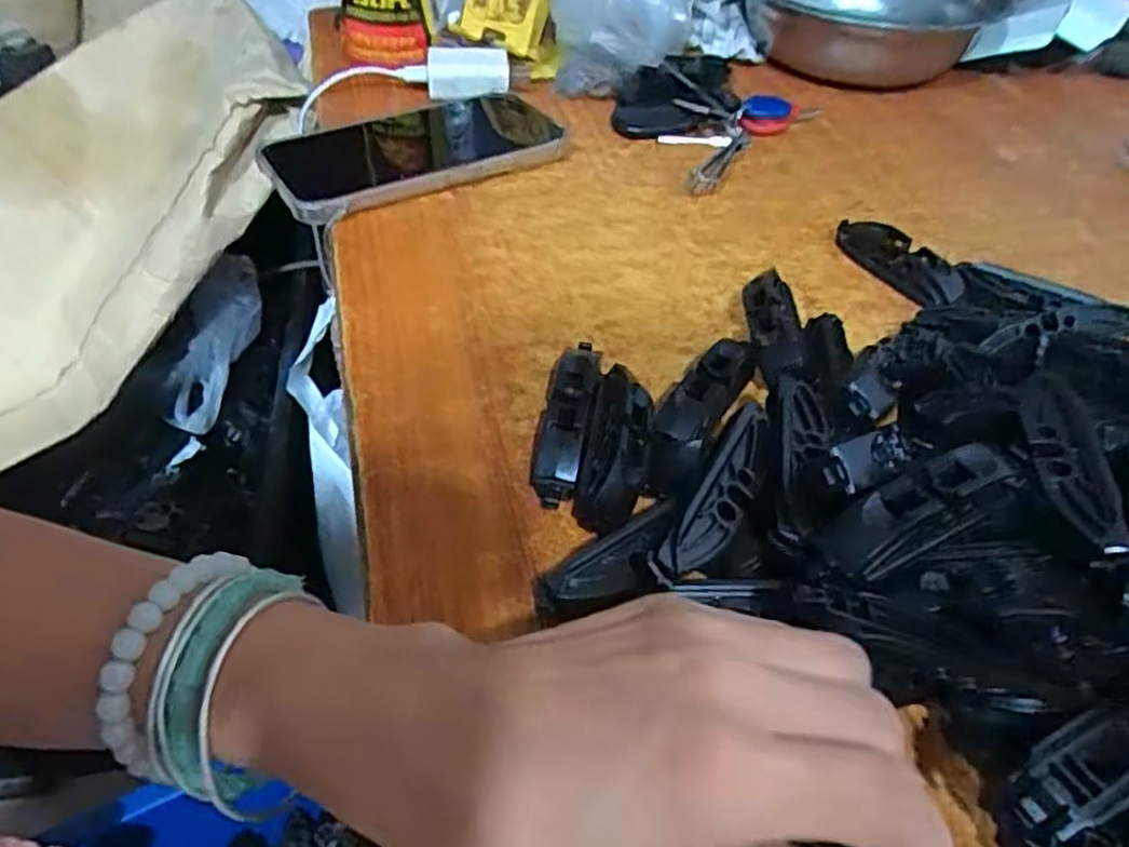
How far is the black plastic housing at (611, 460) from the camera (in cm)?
29.1
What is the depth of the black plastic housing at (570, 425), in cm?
30.5
